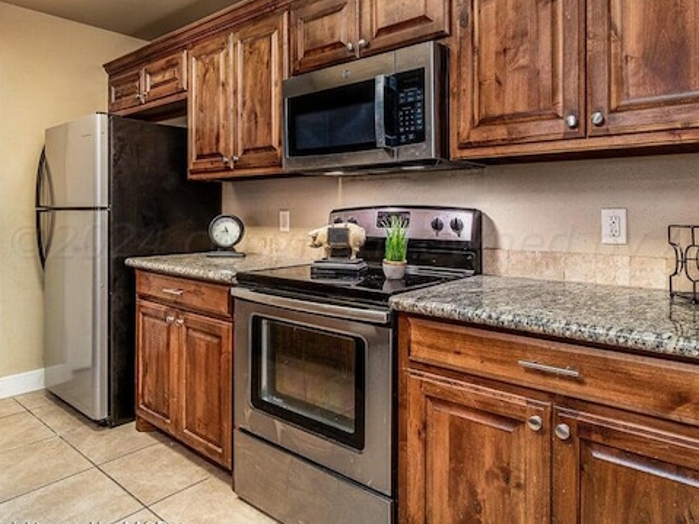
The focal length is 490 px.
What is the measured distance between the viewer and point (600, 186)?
1675mm

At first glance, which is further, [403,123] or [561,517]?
[403,123]

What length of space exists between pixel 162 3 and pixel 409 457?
2.95 m

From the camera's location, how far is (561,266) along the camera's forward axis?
5.80 feet

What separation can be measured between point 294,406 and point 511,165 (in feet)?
4.03

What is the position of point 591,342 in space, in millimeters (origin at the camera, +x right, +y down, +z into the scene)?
(565, 186, 1118)

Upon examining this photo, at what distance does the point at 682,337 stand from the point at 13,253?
11.7 ft

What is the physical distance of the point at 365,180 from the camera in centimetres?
237

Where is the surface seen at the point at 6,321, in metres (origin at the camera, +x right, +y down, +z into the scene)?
(-2.12, 0.37, 3.22)

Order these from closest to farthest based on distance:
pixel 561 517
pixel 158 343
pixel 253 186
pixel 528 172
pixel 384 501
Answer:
pixel 561 517, pixel 384 501, pixel 528 172, pixel 158 343, pixel 253 186

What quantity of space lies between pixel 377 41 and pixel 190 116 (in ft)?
4.30

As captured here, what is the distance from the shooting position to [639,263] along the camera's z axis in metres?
1.60

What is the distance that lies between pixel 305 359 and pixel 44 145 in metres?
2.50

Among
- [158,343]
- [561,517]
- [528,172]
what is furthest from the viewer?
[158,343]

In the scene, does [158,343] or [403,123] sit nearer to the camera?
[403,123]

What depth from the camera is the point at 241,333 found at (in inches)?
77.6

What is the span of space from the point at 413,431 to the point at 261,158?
1.48 meters

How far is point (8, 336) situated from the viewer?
10.6 feet

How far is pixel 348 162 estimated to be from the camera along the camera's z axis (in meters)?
1.96

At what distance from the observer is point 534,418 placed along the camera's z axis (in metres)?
1.21

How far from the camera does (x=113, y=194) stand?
8.68 feet

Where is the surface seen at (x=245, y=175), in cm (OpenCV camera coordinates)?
(-52, -44, 251)

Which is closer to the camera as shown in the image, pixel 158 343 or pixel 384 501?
pixel 384 501
